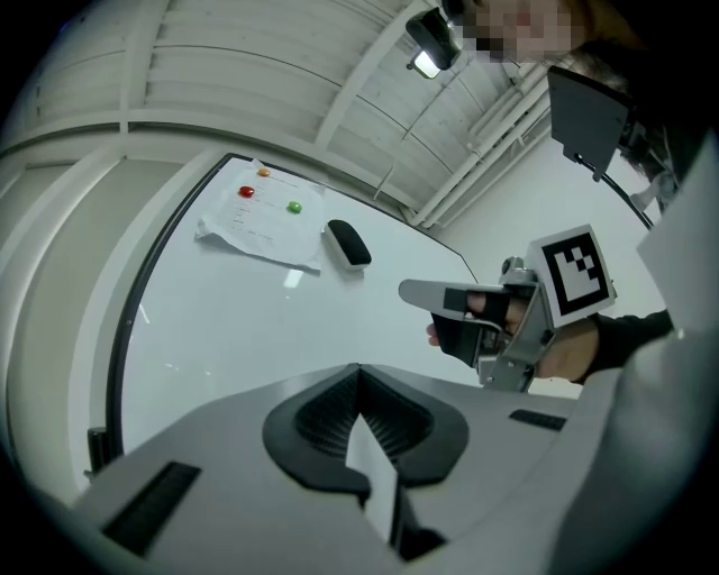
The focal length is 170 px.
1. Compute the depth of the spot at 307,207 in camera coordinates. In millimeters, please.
357 millimeters.
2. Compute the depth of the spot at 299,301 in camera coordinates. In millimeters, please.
227 millimeters.
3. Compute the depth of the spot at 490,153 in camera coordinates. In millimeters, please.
1156 millimeters.
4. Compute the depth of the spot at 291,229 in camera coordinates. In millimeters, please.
293 millimeters.
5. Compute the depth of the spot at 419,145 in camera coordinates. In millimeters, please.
1364 millimeters.
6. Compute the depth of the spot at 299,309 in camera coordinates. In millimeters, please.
220 millimeters.
